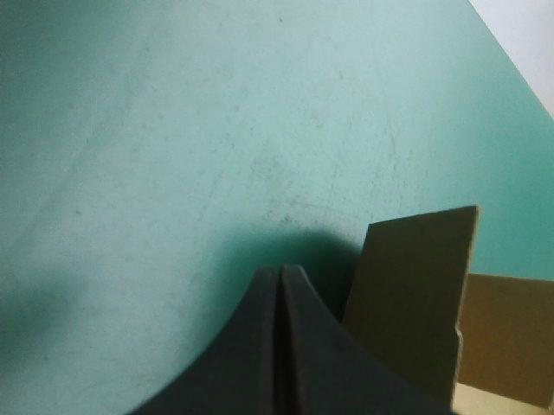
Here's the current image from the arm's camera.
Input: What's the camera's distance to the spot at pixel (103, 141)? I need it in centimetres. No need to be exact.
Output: 22
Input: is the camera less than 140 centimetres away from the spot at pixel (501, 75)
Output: Yes
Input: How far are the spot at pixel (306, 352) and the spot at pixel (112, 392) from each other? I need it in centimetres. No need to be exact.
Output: 16
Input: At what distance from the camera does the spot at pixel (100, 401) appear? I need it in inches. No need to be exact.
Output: 8
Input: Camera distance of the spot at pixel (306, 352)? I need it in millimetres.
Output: 76
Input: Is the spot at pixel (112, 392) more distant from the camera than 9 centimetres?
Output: Yes
